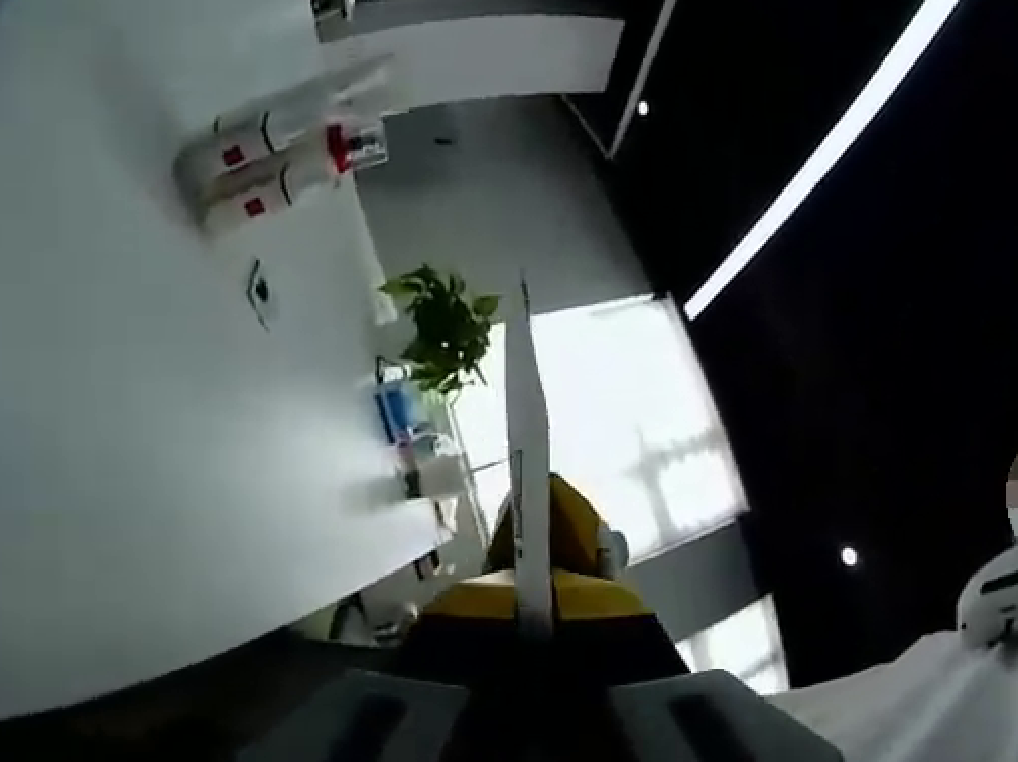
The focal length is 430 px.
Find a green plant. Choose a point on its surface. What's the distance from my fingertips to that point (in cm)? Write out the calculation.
Where the fingertips would meet: pixel (525, 540), depth ≈ 12.4 cm
Green plant: pixel (444, 353), depth ≈ 119.4 cm
Forward = object depth - fingertip depth = 119.4 - 12.4 = 107.0 cm
Right of the fingertips ≈ -25.3 cm
Down from the fingertips ≈ -11.4 cm
Total distance = √(forward² + right² + down²) = √(107.0² + (-25.3)² + (-11.4)²) = 110.5 cm
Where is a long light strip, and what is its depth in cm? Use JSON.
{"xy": [744, 257], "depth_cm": 204.9}
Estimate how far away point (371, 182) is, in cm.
285.7
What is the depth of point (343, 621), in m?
1.032
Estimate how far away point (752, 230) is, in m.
1.915
